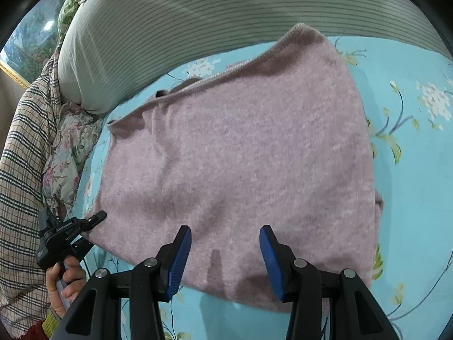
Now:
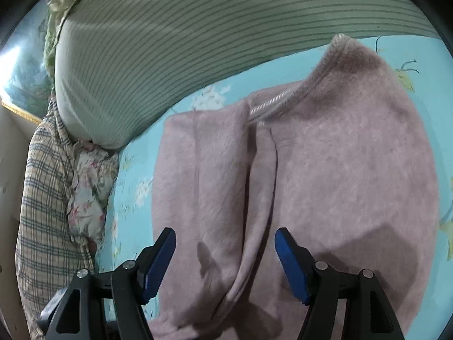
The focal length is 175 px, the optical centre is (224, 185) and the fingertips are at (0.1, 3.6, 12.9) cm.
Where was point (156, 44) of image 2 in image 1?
[169, 19]
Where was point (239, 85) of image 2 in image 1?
[227, 58]
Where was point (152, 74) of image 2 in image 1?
[158, 43]
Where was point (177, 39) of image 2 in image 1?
[187, 19]
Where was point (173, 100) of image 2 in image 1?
[169, 68]
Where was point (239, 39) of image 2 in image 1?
[235, 27]
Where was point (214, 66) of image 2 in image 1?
[211, 43]
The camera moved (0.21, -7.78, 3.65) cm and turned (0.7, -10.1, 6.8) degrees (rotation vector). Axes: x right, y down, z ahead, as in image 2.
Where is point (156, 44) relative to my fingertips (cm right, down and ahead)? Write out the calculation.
Same point in image 1: (169, 19)
Lens distortion: too large to triangulate
Depth ~ 17.2 cm
Right of the camera ~ -9.6 cm
Down from the camera ~ -19.9 cm
Offset = (right, down, depth) - fingertips = (-9.6, -19.9, 17.2) - (0.1, 3.6, 12.9) = (-9.7, -23.5, 4.3) cm
Between the fingers? no
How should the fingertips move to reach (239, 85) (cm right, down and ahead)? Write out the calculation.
Same point in image 1: (227, 58)
Lens distortion: too large to triangulate
Depth ~ 19.0 cm
Right of the camera ~ 1.9 cm
Down from the camera ~ -12.3 cm
Offset = (right, down, depth) - fingertips = (1.9, -12.3, 19.0) - (0.1, 3.6, 12.9) = (1.8, -15.9, 6.1) cm
Between the fingers? no
